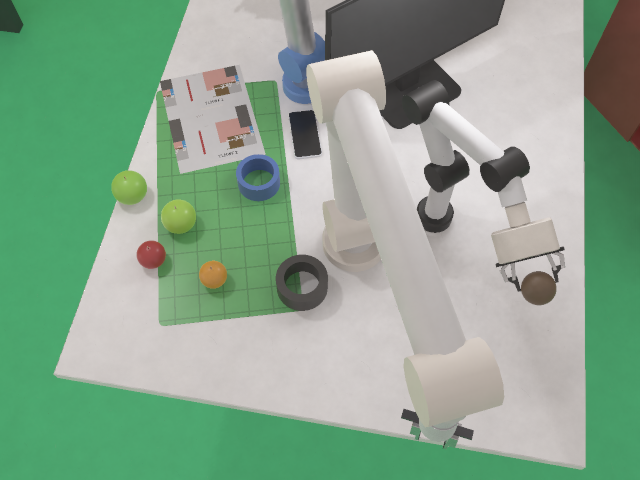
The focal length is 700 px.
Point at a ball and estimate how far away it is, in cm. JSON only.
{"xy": [538, 288], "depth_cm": 133.7}
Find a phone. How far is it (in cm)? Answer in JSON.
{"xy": [305, 134], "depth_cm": 172.4}
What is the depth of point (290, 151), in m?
1.710
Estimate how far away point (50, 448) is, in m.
2.289
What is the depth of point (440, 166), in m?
1.422
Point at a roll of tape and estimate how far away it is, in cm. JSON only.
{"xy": [302, 266], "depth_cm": 153.2}
